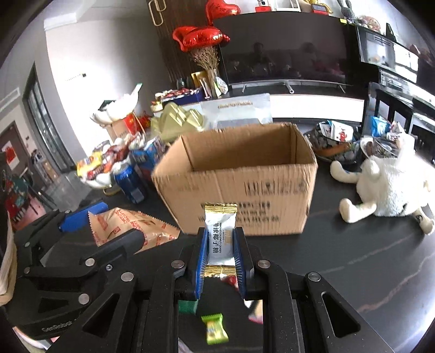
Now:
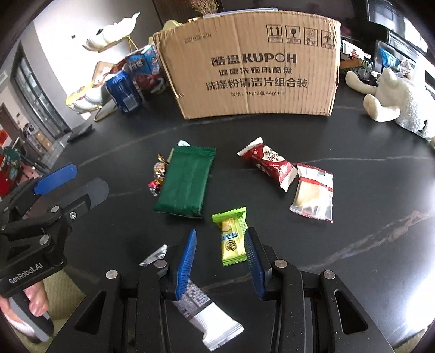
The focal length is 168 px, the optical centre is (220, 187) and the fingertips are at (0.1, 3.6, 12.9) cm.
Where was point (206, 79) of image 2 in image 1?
[198, 215]
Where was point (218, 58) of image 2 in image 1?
[205, 203]
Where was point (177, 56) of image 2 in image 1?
[173, 198]
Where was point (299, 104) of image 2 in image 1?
[273, 230]
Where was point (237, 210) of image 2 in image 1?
[216, 315]
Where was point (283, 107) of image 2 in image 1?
[260, 232]
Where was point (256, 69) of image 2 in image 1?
[236, 212]
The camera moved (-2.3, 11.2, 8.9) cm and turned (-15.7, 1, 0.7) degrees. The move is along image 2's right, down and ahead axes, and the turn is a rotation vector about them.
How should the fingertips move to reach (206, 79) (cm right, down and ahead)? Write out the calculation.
Match in image 1: (198, 215)
Lens distortion: too large to triangulate
Depth ≈ 18.4 cm
Right of the camera ≈ -1.8 cm
Down from the camera ≈ -13.9 cm
Offset = (right, down, depth) - fingertips = (-1.8, -13.9, 18.4) - (0.1, 3.6, 12.9) = (-1.9, -17.5, 5.5) cm
Between the fingers? no
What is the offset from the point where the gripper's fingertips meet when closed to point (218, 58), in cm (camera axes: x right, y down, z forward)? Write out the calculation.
Match in image 1: (205, 203)
Lens distortion: too large to triangulate
Depth ≈ 15.6 cm
Right of the camera ≈ -0.2 cm
Down from the camera ≈ -15.3 cm
Offset = (right, down, depth) - fingertips = (-0.2, -15.3, 15.6) - (0.1, 3.6, 12.9) = (-0.3, -18.9, 2.7) cm
Between the fingers? no
